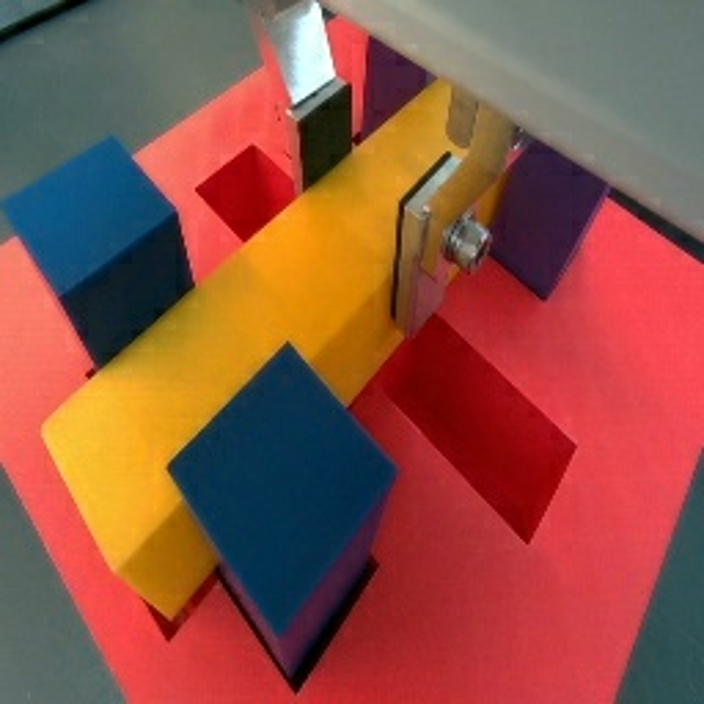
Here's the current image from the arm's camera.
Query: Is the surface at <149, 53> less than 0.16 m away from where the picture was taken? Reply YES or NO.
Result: NO
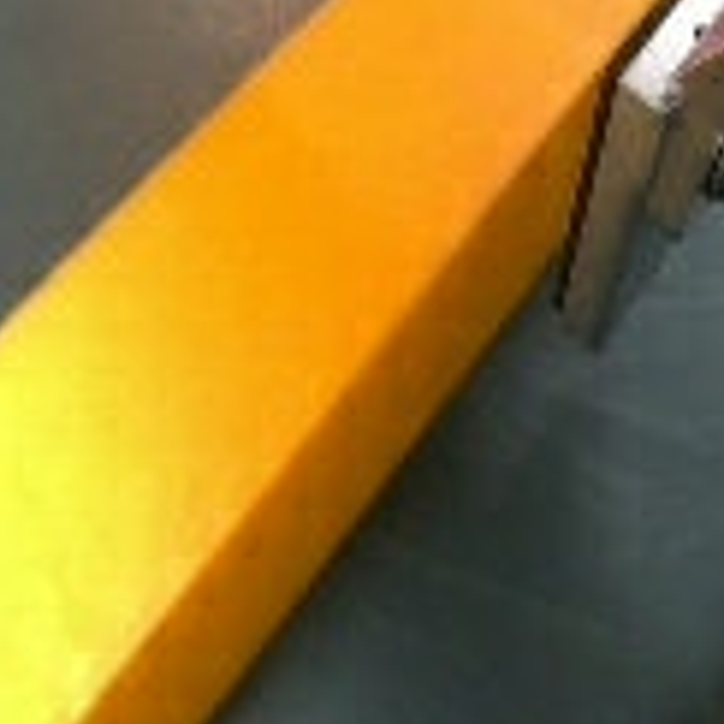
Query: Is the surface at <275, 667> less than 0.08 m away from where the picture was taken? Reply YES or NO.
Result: NO
